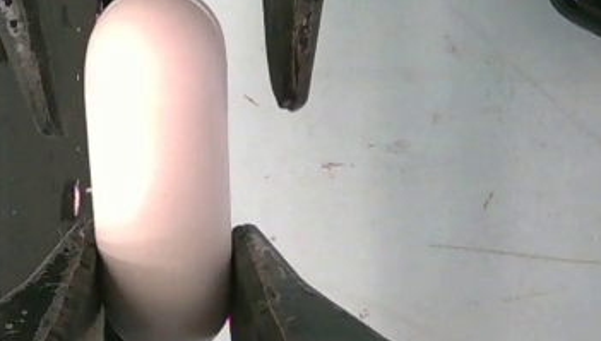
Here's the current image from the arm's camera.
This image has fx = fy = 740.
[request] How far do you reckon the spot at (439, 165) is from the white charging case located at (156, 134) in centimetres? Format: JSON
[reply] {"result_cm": 18.7}
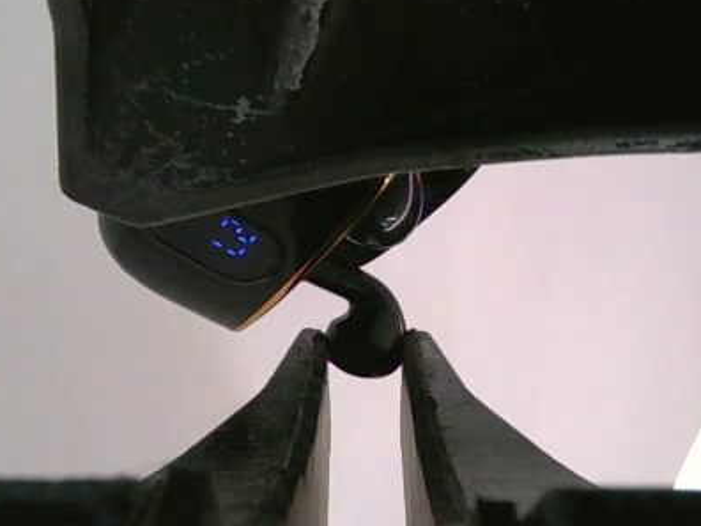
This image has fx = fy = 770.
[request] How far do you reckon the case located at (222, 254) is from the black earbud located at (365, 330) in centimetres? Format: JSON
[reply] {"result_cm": 3.8}
